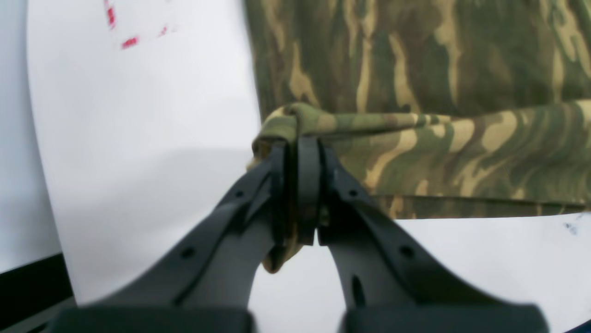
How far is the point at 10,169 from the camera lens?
0.39 metres

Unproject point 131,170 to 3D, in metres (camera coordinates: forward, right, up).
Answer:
(0.290, -0.196, -0.001)

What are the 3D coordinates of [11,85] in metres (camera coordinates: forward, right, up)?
(0.368, -0.436, 0.126)

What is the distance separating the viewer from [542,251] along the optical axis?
0.20 meters

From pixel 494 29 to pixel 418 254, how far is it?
230 mm

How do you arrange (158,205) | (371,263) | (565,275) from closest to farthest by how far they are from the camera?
1. (371,263)
2. (565,275)
3. (158,205)

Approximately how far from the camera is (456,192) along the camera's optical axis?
0.682 feet

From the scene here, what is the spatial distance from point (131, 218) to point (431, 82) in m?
0.35

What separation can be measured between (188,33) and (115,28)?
9.6cm

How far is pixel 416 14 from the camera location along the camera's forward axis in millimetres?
206

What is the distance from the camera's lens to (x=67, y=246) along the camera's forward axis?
1.056 feet

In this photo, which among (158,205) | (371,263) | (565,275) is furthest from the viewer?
(158,205)

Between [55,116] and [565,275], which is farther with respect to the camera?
[55,116]

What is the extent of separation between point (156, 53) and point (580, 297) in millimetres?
450

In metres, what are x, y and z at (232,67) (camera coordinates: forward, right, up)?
(0.251, -0.068, 0.102)

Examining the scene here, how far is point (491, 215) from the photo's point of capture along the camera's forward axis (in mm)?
208

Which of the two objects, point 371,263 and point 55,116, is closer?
point 371,263

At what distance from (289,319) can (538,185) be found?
25.0 cm

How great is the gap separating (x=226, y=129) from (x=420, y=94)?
185mm

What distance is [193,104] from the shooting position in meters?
0.27

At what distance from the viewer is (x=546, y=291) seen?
0.20m

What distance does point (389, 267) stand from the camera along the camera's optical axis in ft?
0.20
